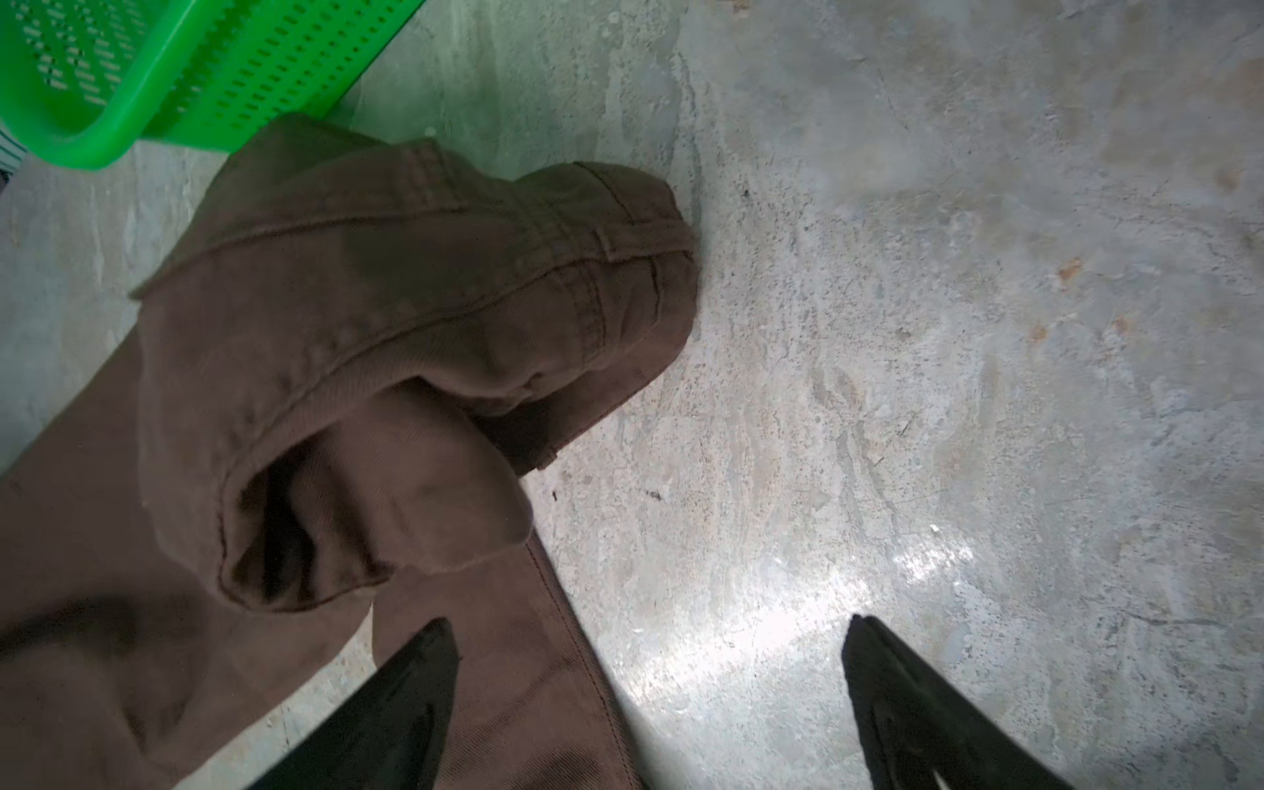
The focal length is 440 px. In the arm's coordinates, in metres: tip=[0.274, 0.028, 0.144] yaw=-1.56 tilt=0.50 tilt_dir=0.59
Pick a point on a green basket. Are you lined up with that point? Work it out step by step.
Green basket: pixel (182, 72)
Going straight down, the gripper lands at: (723, 479)
Error right in the picture ~ -0.239 m
Error up in the picture ~ 0.182 m
Picture right, in the arm's axes = (cos(yaw), sin(yaw)) = (cos(-1.56), sin(-1.56)) = (0.011, -1.000)
Picture up, in the arm's axes = (-sin(yaw), cos(yaw)) = (1.000, 0.011)
Move = error right * picture right + error up * picture up = -0.239 * (0.011, -1.000) + 0.182 * (1.000, 0.011) = (0.179, 0.241) m
Target = tip + move = (0.274, 0.028) + (0.179, 0.241) = (0.453, 0.269) m
Distance to move = sqrt(0.179**2 + 0.241**2) = 0.300 m
Lined up (within 0.02 m)? 0.300 >= 0.02, so no
